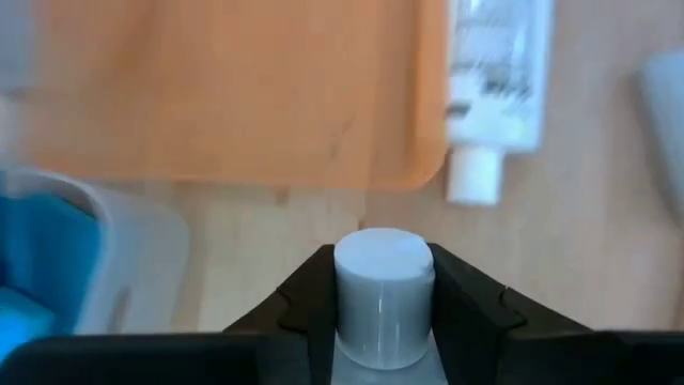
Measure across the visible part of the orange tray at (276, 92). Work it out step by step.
Real size ≈ 26.6 cm
Opposite edges: (28, 94), (446, 94)
Size in the image = 446 − 28 = 418 px
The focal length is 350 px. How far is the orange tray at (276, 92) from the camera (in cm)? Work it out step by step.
Depth = focal length × real size / size in the image = 350 × 26.6 / 418 = 22.3 cm
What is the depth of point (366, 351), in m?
0.085
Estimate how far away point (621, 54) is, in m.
0.210
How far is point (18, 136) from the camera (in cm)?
22.2
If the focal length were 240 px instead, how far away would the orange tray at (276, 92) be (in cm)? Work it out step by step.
Depth = focal length × real size / size in the image = 240 × 26.6 / 418 = 15.3 cm
